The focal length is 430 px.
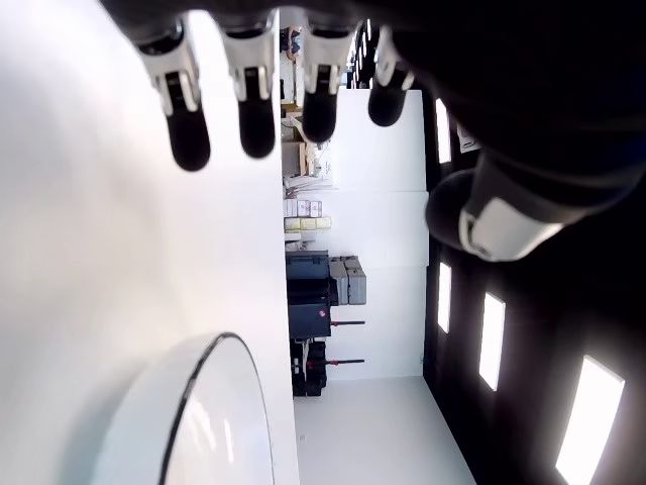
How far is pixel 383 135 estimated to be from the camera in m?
4.455

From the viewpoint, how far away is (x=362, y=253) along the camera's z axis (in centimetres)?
458.2

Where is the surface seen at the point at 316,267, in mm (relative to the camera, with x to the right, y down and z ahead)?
(-44, 225, 4213)

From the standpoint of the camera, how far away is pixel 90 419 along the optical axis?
0.332ft

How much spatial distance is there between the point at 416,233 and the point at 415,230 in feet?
0.115

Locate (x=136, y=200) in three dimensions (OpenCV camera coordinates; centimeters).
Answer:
(-6.9, -1.6, 14.6)

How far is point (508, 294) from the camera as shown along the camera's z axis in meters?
3.049

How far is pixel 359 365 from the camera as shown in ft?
15.176

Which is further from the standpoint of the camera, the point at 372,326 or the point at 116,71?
the point at 372,326

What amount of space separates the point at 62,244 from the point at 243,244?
25.1 centimetres

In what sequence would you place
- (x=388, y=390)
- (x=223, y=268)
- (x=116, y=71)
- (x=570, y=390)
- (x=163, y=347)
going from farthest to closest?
(x=388, y=390)
(x=570, y=390)
(x=223, y=268)
(x=163, y=347)
(x=116, y=71)

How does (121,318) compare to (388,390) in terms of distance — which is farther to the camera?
(388,390)

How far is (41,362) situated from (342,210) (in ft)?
14.791

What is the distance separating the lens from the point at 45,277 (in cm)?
8.9

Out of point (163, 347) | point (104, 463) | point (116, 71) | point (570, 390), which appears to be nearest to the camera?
point (104, 463)

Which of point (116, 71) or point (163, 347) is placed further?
point (163, 347)

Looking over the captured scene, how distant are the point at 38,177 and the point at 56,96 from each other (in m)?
0.023

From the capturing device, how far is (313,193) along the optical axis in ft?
14.965

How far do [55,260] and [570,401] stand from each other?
293.4 cm

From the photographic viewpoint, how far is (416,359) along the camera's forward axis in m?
4.580

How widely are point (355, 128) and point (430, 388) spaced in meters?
2.912

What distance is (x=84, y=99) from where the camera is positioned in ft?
0.340

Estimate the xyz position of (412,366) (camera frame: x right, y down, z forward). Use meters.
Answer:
(1.039, 1.383, 4.588)
